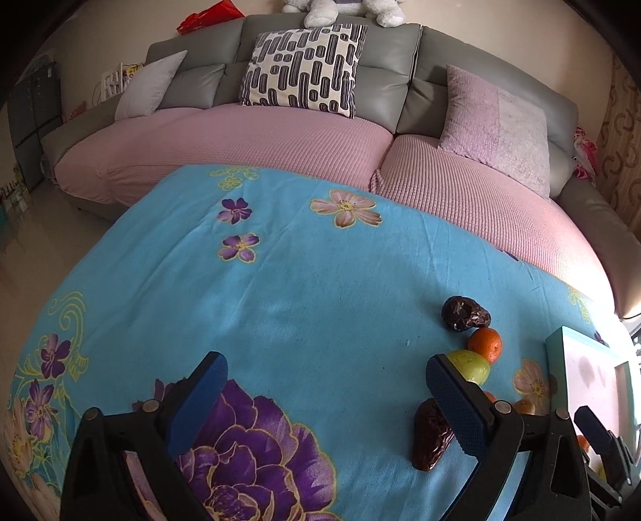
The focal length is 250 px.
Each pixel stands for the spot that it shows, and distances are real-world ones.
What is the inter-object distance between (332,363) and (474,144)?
68.6 centimetres

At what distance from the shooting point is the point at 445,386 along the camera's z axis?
9.0 centimetres

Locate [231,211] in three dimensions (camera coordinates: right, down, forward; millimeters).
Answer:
(-111, -85, 269)

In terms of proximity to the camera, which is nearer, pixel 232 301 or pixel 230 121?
pixel 232 301

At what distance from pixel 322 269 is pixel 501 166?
2.155ft

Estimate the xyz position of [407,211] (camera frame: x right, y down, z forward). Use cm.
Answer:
(11.3, -9.8, 31.4)

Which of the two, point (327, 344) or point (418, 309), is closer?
point (327, 344)

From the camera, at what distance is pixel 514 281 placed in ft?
0.854

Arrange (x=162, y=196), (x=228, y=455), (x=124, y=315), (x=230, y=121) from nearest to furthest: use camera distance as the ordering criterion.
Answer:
(x=228, y=455) → (x=124, y=315) → (x=162, y=196) → (x=230, y=121)

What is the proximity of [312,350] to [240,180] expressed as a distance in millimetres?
257

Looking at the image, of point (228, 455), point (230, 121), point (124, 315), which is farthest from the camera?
point (230, 121)

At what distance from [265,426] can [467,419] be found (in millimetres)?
125

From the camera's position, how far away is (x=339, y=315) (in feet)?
0.672

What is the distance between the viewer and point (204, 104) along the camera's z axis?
78.7 cm

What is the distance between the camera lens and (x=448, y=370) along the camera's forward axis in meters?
0.093

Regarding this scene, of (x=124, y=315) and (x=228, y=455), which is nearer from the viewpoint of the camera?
(x=228, y=455)

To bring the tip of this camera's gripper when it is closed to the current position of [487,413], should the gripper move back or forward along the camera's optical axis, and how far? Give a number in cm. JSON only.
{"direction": "back", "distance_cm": 6.9}

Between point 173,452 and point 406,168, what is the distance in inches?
20.68

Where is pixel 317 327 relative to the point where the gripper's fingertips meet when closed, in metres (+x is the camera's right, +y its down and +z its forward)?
(-0.006, 0.001, 0.065)

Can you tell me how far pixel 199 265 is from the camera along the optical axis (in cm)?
21.5

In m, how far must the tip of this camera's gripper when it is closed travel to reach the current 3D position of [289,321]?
0.071

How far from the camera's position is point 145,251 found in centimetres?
21.4

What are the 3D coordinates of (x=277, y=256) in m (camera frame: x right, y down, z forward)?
(-0.046, -0.026, 0.235)

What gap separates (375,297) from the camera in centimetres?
22.1

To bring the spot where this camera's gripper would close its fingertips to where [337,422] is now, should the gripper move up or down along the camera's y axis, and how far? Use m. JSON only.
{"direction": "down", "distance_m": 0.061}

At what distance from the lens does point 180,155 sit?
16.78 inches

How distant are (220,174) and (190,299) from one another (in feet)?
0.716
